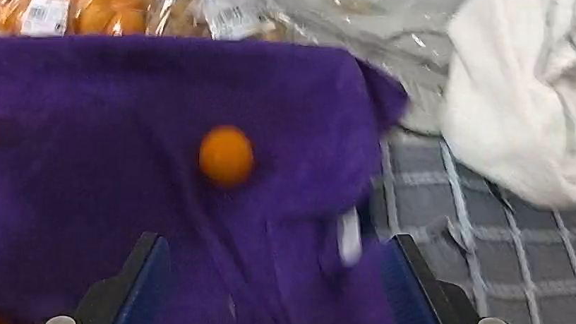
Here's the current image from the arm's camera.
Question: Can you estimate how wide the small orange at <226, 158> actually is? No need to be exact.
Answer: 3 cm

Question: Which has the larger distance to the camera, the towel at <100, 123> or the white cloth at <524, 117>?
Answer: the towel

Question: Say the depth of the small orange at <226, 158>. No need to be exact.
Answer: 24 cm

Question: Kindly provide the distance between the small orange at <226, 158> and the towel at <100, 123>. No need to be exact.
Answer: 11 cm

